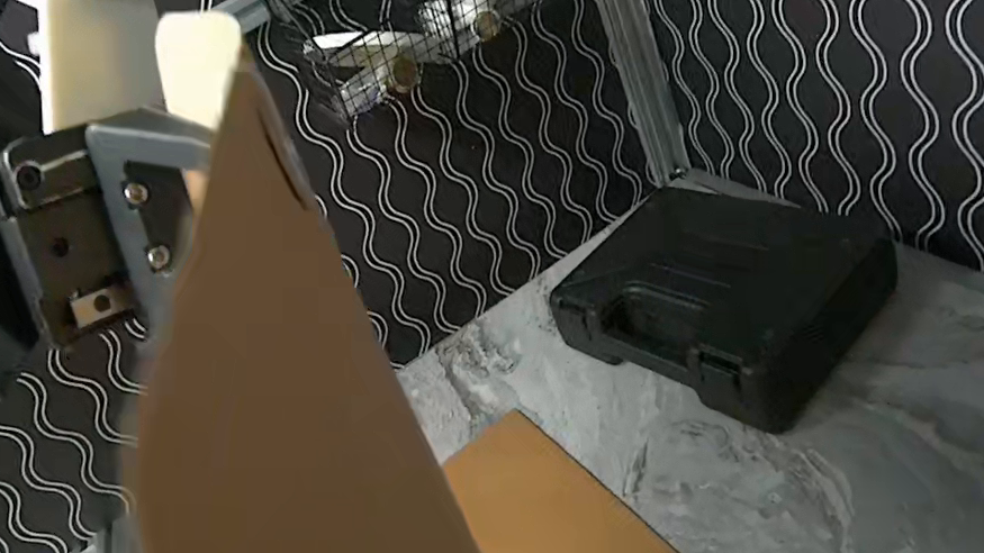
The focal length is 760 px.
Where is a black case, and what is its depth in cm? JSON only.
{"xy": [725, 306], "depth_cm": 61.2}
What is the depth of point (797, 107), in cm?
75.0
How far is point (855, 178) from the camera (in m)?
0.727
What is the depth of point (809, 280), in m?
0.594
